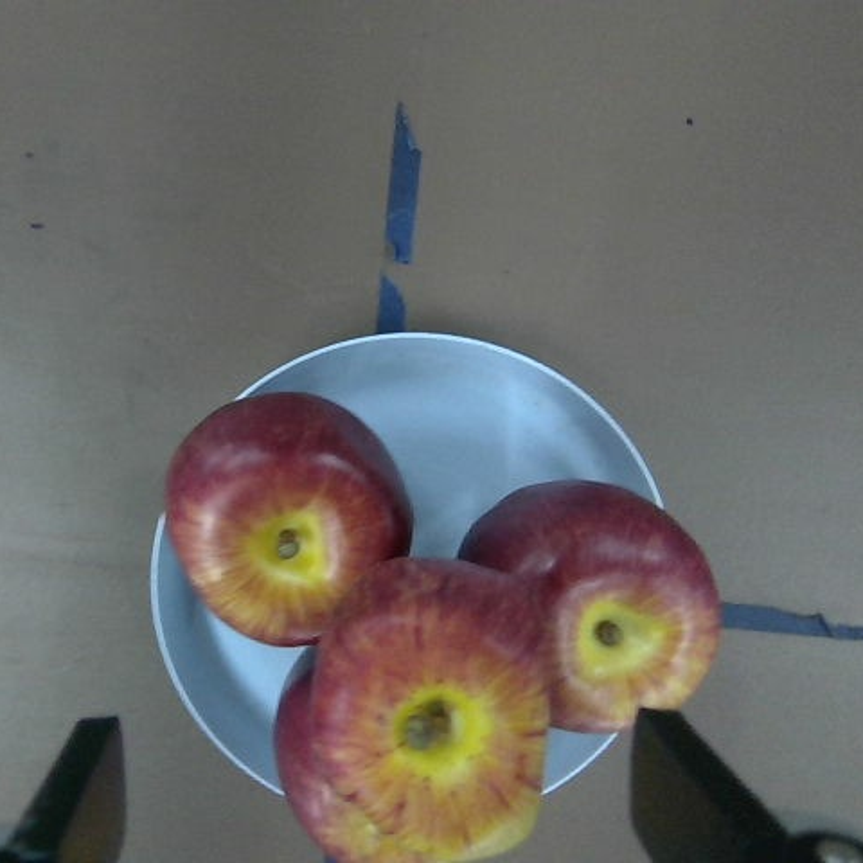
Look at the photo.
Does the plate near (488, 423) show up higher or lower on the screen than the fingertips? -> Higher
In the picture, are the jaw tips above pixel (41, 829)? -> Yes
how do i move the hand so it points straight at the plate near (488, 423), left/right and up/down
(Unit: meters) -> Right: 0.050 metres; up: 0.049 metres
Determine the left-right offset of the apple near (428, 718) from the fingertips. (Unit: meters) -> Right: 0.015 metres
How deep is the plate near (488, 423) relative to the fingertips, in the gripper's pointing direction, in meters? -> ~0.139 metres
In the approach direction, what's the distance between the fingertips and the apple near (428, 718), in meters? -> ~0.035 metres
